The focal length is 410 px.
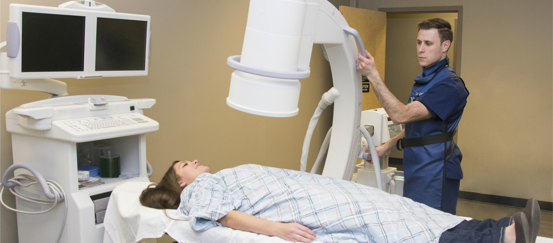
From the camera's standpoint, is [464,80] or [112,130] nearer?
[112,130]

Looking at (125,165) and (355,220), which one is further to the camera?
(125,165)

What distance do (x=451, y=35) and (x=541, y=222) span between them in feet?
8.85

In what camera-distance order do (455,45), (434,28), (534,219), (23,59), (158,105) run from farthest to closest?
1. (455,45)
2. (158,105)
3. (434,28)
4. (23,59)
5. (534,219)

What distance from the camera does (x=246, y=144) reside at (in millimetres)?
3371

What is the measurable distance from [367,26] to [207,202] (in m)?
3.29

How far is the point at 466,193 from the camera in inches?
178

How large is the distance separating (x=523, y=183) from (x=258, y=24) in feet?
13.8

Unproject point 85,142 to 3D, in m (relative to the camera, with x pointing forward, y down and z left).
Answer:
(2.06, 0.11, 0.95)

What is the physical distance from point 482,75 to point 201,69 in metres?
3.00

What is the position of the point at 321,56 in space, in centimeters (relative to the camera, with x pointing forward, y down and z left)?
(426, -67, -46)

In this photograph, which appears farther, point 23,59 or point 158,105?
point 158,105

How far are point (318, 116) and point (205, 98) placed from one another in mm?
1235

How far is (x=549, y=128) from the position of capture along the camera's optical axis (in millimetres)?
4086

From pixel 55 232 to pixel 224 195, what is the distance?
0.80 meters

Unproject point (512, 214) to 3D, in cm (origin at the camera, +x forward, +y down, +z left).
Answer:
(396, 89, -226)

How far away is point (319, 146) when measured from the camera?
14.6 ft

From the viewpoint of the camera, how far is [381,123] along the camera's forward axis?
2.69 m

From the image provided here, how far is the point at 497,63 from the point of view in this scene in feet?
13.8

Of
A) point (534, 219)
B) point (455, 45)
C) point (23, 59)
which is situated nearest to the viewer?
point (534, 219)

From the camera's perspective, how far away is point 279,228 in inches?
60.3

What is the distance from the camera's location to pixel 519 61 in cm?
412

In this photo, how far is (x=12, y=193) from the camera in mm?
1997
